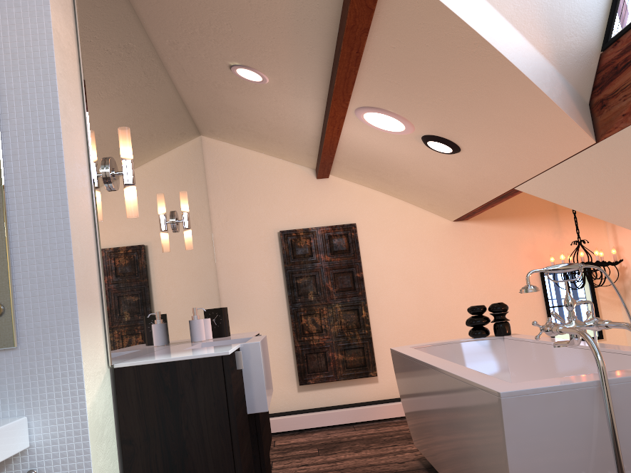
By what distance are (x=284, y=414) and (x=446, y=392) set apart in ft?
9.02

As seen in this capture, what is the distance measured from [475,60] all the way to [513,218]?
10.1 feet

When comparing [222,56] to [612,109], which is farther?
[222,56]

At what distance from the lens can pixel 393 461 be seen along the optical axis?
12.3 ft

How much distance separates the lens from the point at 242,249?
17.4 feet

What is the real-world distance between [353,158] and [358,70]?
161 centimetres

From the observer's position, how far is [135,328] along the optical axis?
2359 millimetres

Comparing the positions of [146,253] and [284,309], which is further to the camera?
[284,309]

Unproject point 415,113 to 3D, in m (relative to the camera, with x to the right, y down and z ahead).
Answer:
(0.53, -0.66, 3.37)

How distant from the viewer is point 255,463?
3010 mm

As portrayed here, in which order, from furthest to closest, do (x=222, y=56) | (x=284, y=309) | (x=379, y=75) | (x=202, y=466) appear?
(x=284, y=309)
(x=222, y=56)
(x=379, y=75)
(x=202, y=466)

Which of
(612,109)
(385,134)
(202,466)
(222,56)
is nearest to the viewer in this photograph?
(202,466)

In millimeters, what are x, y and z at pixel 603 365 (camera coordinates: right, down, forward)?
(837, 376, 1803)

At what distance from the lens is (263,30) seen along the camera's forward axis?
9.80ft

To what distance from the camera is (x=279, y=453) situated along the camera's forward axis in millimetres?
4299

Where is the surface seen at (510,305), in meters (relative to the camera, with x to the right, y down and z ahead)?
(1.66, 0.59, 5.32)

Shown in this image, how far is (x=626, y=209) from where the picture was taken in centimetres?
306

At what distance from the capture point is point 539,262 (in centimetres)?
538

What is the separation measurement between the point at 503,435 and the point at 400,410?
3.21 metres

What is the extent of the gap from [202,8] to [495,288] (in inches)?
137

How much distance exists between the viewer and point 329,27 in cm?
274

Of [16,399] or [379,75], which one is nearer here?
[16,399]

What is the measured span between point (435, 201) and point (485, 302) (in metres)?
1.03
